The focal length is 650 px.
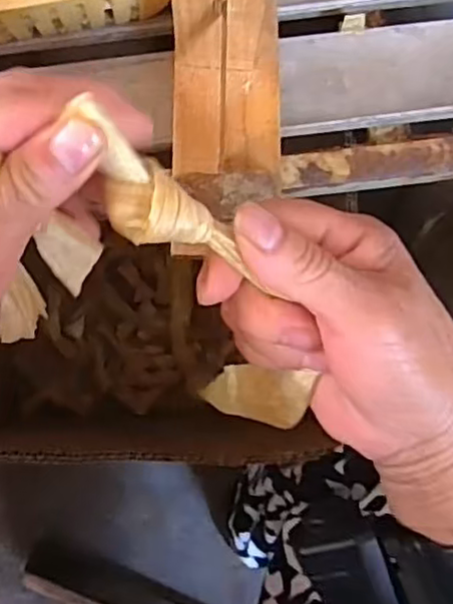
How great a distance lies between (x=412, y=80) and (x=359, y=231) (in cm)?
18.1

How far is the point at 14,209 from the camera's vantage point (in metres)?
0.191

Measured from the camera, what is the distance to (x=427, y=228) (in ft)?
2.282

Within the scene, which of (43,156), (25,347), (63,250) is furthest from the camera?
(25,347)

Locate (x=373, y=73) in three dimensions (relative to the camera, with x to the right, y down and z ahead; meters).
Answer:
(0.088, -0.138, 0.382)

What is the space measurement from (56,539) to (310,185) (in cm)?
48.8

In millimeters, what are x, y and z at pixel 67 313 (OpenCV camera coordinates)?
(-169, 8, 687)

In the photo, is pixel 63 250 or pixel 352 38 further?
pixel 352 38

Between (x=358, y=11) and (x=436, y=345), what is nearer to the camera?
(x=436, y=345)

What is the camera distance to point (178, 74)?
0.347 meters

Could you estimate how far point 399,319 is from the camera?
232mm

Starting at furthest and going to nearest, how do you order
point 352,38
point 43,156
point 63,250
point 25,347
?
1. point 25,347
2. point 352,38
3. point 63,250
4. point 43,156

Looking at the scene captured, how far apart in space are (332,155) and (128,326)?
37.0 centimetres

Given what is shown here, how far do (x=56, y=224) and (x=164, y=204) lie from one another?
0.048 metres

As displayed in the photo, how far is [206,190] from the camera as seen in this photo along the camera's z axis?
1.103 feet

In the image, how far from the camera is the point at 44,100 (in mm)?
196

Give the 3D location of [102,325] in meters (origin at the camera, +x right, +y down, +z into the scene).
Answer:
(-0.132, 0.020, 0.693)

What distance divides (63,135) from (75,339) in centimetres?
51.3

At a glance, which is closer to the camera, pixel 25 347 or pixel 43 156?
pixel 43 156

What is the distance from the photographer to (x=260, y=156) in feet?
1.148

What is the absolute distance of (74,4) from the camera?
31.0cm

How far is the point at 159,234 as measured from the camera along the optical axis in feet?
0.701

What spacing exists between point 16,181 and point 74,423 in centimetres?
51.6
